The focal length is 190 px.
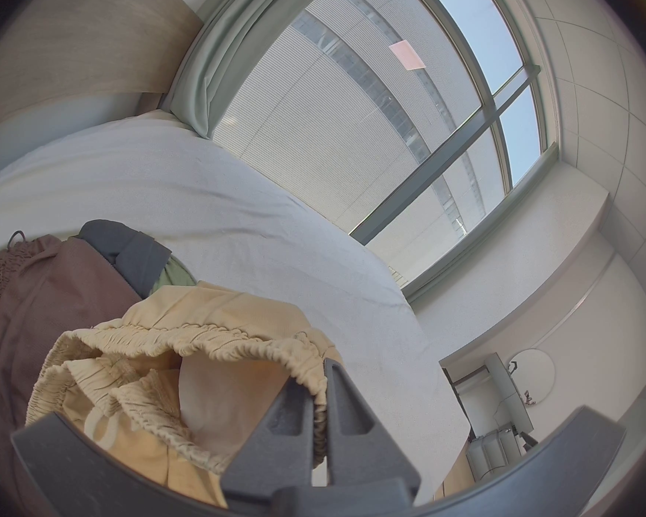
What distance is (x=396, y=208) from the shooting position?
1.40 metres

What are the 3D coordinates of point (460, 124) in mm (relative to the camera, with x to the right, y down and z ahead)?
(1122, -1076, 1155)

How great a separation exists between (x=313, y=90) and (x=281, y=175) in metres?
0.55

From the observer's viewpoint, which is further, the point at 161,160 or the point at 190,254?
the point at 161,160

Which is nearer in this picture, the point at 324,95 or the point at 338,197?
the point at 324,95

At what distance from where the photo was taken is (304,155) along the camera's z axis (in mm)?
1117

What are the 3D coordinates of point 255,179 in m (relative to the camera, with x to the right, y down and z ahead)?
(-0.325, -0.383, 0.857)

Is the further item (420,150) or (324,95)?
(420,150)

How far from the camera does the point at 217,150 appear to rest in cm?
77.7

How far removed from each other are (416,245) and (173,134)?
1981 millimetres

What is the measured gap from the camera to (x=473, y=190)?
1500 millimetres

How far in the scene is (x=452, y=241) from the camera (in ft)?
6.14

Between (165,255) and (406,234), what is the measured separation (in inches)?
68.53

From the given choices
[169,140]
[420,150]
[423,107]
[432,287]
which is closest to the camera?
[169,140]

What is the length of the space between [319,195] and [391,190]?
0.59m

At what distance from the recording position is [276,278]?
49.1 cm

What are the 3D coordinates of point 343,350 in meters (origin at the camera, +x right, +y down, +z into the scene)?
(0.056, 0.245, 0.481)

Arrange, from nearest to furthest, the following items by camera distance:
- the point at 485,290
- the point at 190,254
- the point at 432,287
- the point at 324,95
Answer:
the point at 190,254, the point at 324,95, the point at 485,290, the point at 432,287

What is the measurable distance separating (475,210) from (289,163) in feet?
6.17

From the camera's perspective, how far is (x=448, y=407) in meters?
0.68

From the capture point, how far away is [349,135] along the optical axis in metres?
1.09

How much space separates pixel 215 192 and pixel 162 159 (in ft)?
0.66

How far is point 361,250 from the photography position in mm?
1392
